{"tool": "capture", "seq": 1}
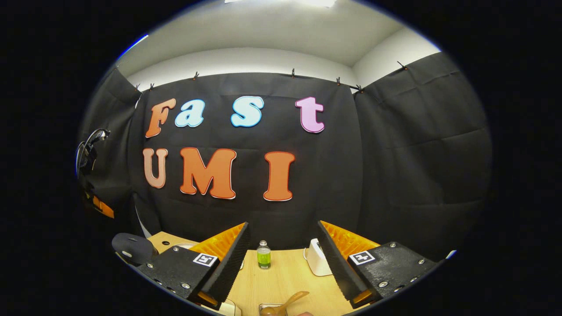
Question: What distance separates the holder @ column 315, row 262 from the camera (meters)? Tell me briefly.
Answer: Around 0.447 m.

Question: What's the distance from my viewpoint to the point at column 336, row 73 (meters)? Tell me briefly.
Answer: Somewhere near 1.554 m.

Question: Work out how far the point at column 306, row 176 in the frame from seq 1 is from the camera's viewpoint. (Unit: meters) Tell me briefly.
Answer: About 0.836 m.

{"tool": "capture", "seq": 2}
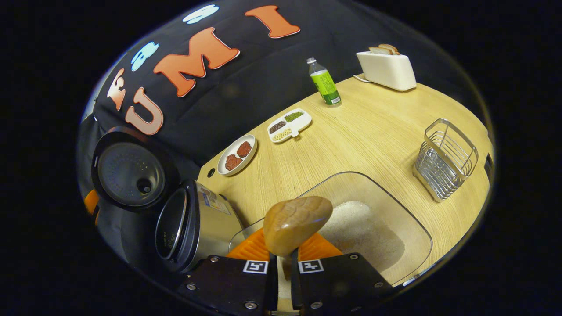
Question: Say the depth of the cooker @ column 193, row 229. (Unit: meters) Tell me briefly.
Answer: Maybe 0.154 m.

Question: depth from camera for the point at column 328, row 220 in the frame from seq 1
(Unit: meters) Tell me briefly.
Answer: Its depth is about 0.812 m.

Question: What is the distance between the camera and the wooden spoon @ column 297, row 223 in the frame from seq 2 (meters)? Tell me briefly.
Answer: It's roughly 0.077 m from the lens.

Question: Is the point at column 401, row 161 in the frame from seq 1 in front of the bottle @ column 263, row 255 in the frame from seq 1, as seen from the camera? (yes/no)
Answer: no

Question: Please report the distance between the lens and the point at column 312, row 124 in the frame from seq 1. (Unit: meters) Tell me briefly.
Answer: It's roughly 0.879 m from the lens.

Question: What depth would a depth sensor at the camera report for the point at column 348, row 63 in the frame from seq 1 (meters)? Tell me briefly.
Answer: The point at column 348, row 63 in the frame from seq 1 sits about 1.706 m away.

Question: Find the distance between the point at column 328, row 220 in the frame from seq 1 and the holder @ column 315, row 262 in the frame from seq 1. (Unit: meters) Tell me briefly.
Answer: I get 0.403 m.

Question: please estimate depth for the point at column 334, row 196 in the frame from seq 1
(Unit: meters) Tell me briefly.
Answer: Roughly 0.836 m from the viewpoint.

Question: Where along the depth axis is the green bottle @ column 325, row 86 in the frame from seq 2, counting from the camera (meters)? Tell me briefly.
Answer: Maybe 0.379 m.

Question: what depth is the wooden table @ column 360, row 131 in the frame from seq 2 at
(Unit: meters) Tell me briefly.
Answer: It's about 0.319 m away.

